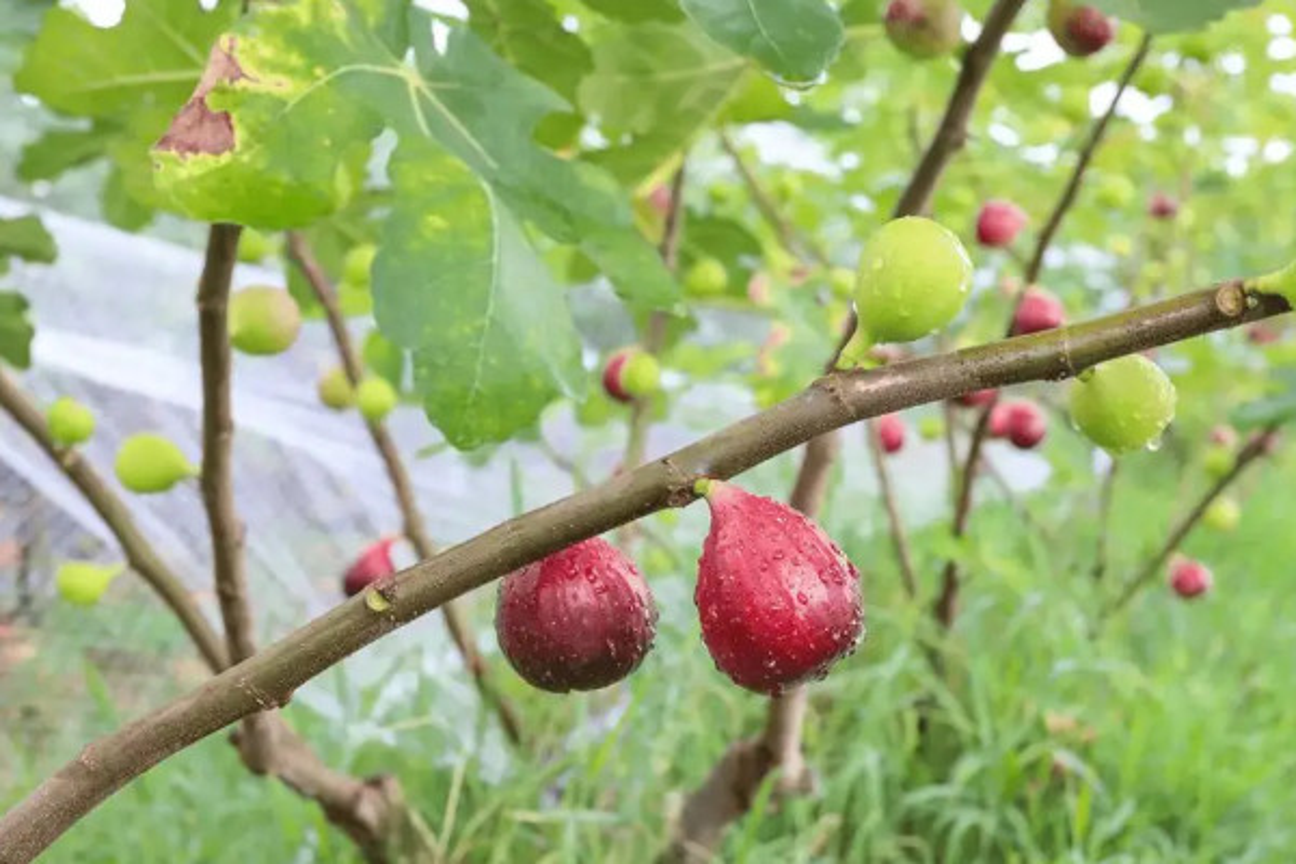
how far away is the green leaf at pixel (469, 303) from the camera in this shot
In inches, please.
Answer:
28.8 inches or so.
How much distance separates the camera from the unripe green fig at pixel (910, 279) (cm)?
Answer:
It's 58.1 centimeters away.
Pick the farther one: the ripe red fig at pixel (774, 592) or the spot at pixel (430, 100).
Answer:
Farther: the spot at pixel (430, 100)
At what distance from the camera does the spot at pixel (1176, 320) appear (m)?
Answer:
Estimated at 0.553 meters.
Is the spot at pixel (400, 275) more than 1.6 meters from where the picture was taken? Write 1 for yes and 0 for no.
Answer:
0
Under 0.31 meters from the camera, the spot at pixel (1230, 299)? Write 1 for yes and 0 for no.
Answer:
0
